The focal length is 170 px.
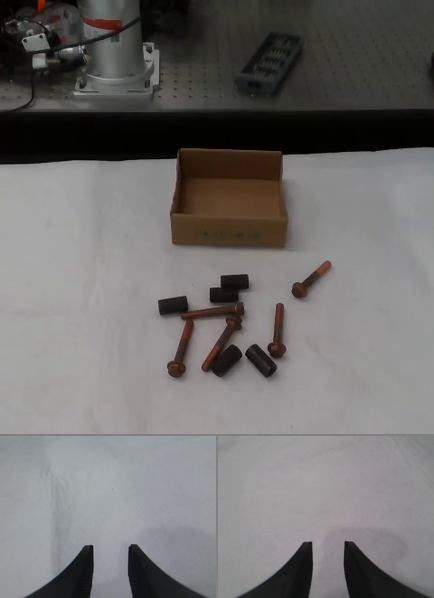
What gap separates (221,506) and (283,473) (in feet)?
0.35

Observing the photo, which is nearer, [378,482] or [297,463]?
[378,482]

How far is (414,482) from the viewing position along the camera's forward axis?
21.6cm

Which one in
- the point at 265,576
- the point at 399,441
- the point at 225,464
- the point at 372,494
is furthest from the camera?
the point at 225,464

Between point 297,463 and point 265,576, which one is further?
point 297,463

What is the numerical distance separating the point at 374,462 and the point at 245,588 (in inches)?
9.20

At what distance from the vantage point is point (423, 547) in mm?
172

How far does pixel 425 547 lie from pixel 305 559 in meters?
0.14

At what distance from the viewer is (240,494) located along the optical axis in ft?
0.89

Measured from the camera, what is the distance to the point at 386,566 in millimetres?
169

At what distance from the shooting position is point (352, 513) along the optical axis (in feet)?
0.69

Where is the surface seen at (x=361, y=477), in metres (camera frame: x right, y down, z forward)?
(0.050, -0.046, 0.239)

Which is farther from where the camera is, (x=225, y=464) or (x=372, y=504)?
(x=225, y=464)

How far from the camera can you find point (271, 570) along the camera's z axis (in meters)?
0.19

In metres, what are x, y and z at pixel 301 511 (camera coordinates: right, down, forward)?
(-0.034, 0.002, 0.229)

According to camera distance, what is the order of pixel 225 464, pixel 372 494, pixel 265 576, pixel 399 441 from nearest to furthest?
pixel 265 576 → pixel 372 494 → pixel 399 441 → pixel 225 464

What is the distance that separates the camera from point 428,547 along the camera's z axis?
0.17m

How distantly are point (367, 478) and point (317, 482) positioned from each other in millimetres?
73

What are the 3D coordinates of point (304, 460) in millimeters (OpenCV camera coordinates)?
(-37, -85, 285)

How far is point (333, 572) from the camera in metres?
0.18

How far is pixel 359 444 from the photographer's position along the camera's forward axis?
0.28 metres

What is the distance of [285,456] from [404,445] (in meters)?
0.20

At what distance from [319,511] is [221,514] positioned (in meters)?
0.16
